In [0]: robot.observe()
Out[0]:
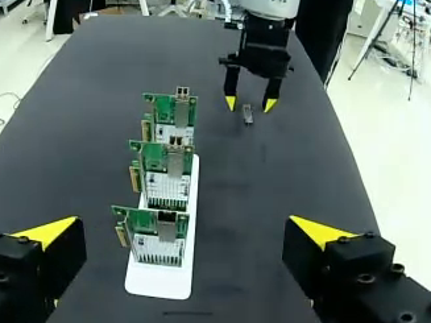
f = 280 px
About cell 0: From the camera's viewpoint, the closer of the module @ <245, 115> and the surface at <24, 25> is the module @ <245, 115>.
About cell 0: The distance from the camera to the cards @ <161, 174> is 29.8 cm.
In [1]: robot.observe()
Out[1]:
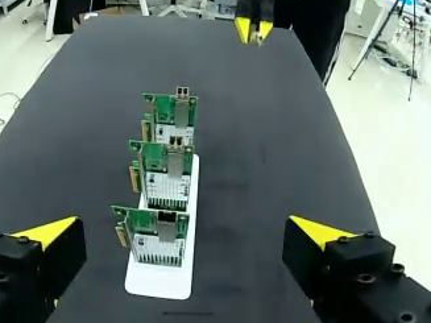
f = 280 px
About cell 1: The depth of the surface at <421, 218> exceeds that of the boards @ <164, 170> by 103.1 cm.
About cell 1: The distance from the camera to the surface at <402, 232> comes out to 126.7 cm.
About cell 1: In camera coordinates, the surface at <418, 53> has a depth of 247.8 cm.
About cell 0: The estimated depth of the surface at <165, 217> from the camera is 21.7 cm.
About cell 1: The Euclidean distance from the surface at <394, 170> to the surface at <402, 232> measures 45.0 cm.
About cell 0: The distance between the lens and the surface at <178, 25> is 73.4 cm.
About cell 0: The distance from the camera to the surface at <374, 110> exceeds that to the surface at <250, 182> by 149.2 cm.
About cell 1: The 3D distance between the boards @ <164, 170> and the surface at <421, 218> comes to 169.6 cm.
